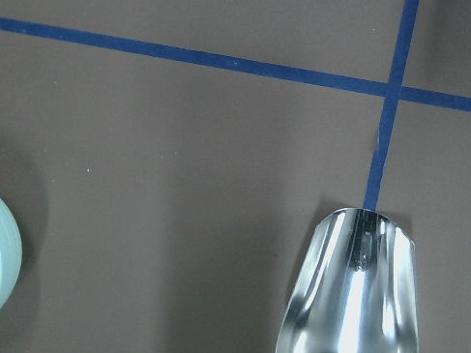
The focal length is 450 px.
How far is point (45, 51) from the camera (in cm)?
34.8
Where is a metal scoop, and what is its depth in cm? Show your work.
Position in the image: (347, 338)
Edge pixels: (290, 300), (415, 300)
Apparent size = 415 − 290 = 125 px
True size ≈ 8.9 cm
Depth = focal length × true size / apparent size = 450 × 8.9 / 125 = 32.0 cm
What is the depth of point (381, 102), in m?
0.327
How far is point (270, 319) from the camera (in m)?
0.345
